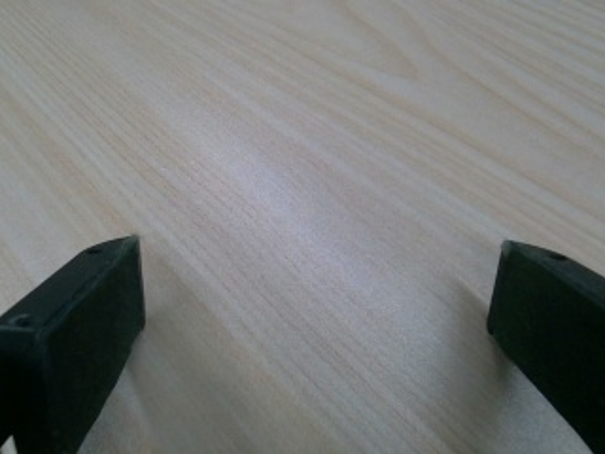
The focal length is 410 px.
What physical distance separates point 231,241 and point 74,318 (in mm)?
55

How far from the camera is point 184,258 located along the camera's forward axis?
0.355ft

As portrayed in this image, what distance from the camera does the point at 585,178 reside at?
12.8 centimetres

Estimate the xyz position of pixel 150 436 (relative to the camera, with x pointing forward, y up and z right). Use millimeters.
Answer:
(88, -46, -33)

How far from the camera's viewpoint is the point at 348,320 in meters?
0.103

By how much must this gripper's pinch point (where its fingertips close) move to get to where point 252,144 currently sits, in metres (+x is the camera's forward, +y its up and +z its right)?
(0.014, 0.032, -0.017)

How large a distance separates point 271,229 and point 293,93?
52mm

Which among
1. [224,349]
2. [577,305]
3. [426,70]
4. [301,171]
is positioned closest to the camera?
[577,305]

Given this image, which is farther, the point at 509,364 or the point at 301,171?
the point at 301,171

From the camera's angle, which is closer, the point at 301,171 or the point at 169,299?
the point at 169,299

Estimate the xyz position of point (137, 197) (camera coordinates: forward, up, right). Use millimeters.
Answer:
(116, 9, -48)

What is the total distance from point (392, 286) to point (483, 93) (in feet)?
0.261

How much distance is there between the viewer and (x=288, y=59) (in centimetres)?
14.6

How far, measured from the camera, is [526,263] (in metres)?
0.077

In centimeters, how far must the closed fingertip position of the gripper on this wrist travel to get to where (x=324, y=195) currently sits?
1.8

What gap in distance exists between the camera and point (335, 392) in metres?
0.095

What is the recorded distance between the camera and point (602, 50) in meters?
0.156

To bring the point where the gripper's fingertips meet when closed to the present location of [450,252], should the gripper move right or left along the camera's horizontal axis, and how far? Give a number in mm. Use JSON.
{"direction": "right", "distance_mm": 39}

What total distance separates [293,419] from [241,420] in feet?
0.039

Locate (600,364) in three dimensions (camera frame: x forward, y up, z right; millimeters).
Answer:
(61, -20, 42)

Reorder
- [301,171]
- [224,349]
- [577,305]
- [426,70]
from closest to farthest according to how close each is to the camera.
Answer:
1. [577,305]
2. [224,349]
3. [301,171]
4. [426,70]

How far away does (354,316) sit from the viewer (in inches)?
4.08

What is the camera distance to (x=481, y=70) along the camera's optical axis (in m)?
0.148

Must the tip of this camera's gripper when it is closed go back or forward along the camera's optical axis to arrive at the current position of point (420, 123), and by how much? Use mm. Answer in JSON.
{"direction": "forward", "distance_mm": 22}

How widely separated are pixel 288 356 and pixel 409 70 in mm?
106

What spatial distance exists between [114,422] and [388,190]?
9.3 cm
